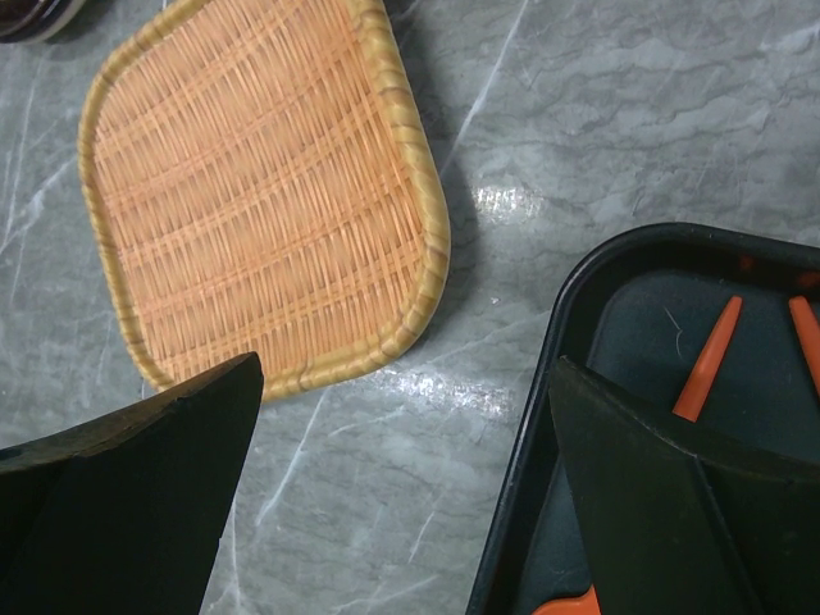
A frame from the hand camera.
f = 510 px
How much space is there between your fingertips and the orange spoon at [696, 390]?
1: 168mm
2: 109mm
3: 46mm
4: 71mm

2

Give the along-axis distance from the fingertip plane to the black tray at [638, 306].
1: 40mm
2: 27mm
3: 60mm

1

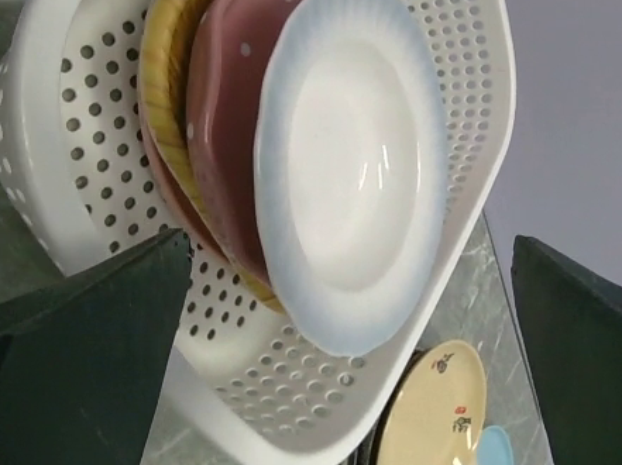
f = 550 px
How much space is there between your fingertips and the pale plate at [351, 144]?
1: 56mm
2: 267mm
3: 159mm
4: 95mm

3

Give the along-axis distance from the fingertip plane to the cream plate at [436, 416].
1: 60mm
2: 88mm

1

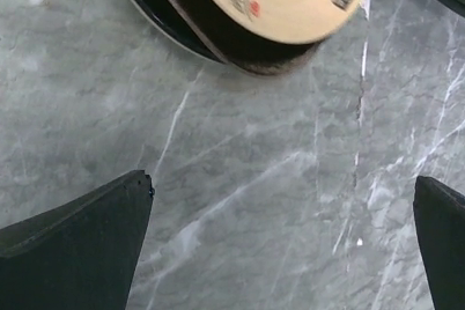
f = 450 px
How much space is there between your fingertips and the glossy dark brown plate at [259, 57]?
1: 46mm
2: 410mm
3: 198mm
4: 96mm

4

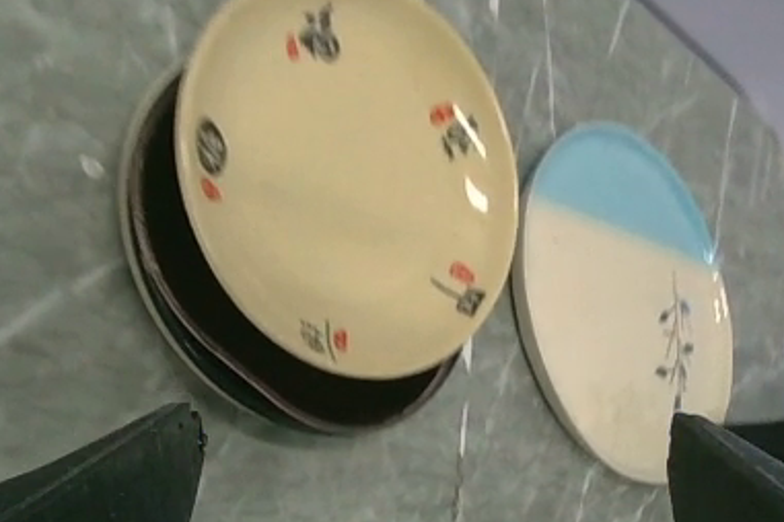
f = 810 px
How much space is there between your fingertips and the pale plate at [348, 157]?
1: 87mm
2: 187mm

2

